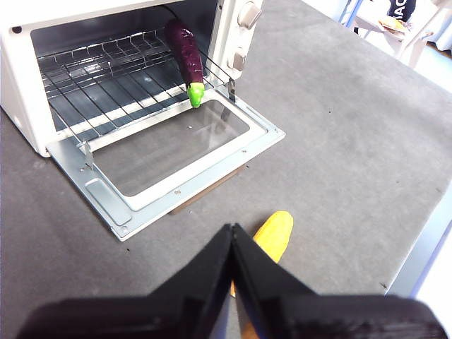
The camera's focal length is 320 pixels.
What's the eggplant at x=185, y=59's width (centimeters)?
about 3.3 cm
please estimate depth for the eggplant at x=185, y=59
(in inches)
about 18.2 in
